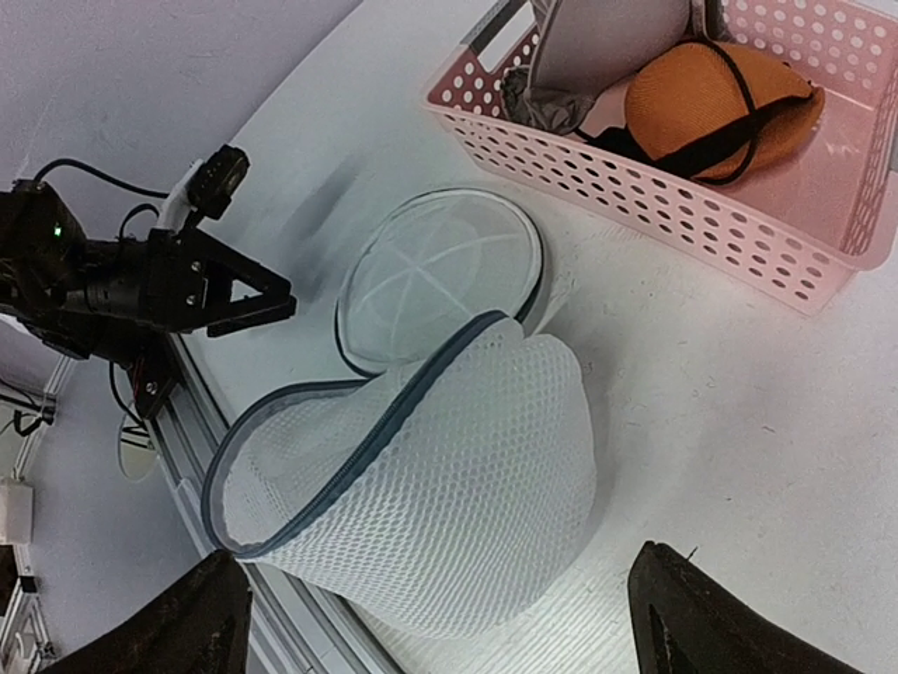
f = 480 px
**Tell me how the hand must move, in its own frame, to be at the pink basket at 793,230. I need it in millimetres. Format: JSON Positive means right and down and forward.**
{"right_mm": 153, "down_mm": -56, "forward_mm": 108}

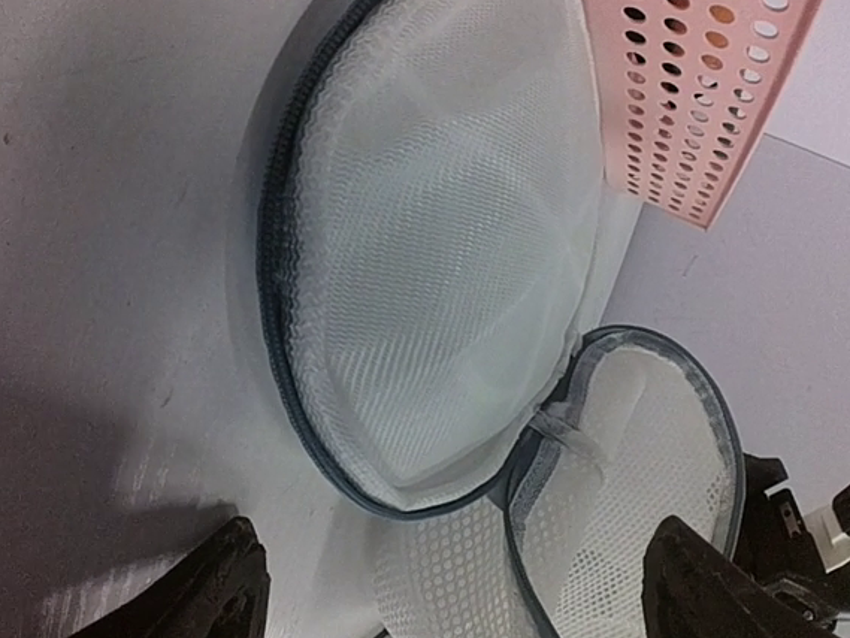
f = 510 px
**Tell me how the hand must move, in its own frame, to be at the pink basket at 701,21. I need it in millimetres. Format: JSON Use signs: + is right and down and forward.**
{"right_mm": 82, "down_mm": -108, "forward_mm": 106}

